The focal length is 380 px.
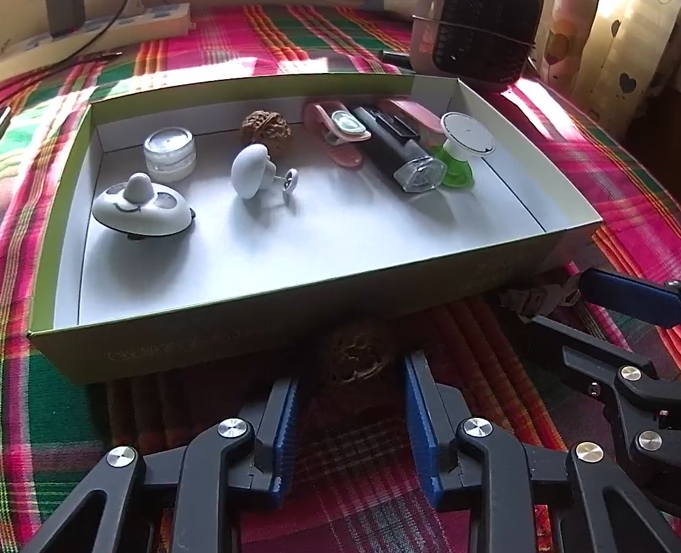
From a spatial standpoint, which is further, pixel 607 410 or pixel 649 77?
pixel 649 77

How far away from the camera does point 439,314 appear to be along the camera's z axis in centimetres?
15.2

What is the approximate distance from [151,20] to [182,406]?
0.387 m

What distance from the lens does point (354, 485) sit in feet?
0.350

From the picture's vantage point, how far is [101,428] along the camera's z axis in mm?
102

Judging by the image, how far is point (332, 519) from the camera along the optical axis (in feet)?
0.324

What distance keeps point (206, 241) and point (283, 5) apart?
18.13 inches

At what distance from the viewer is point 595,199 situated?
235 millimetres

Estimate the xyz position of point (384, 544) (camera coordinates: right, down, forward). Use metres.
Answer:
(0.013, 0.084, 0.095)

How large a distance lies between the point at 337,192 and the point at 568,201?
0.405 feet

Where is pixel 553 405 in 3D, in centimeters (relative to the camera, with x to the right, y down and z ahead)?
(8.8, 5.5, 13.1)

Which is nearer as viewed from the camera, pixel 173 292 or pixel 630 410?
pixel 630 410

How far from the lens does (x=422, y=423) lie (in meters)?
0.083

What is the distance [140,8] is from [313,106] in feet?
1.048

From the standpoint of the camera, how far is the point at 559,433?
124mm

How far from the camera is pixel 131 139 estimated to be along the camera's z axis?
0.184m

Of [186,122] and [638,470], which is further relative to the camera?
[186,122]

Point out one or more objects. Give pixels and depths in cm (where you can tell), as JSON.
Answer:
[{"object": "green-based holder", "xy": [459, 152], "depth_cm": 18.7}, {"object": "shallow green box", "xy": [291, 301], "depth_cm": 10.9}, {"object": "clear jar", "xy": [170, 152]}, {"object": "pink clip", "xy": [337, 131], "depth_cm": 18.8}, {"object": "white knob", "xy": [255, 170], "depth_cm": 15.7}, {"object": "small heater", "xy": [474, 18], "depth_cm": 24.6}]
